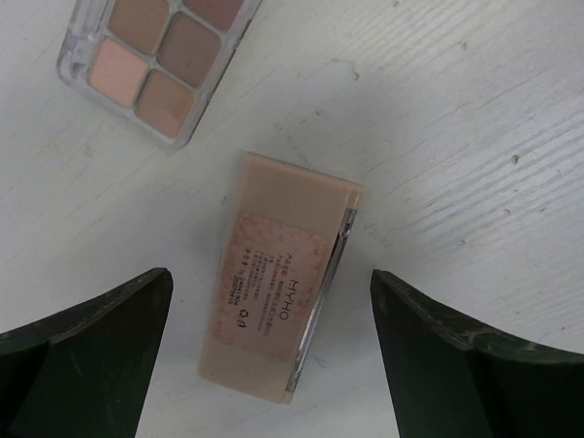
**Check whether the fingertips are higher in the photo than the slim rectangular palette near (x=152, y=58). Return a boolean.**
false

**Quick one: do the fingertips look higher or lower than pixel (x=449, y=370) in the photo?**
higher

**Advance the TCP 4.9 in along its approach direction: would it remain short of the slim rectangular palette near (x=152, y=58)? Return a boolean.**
false

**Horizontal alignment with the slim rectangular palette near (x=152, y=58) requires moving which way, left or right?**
left

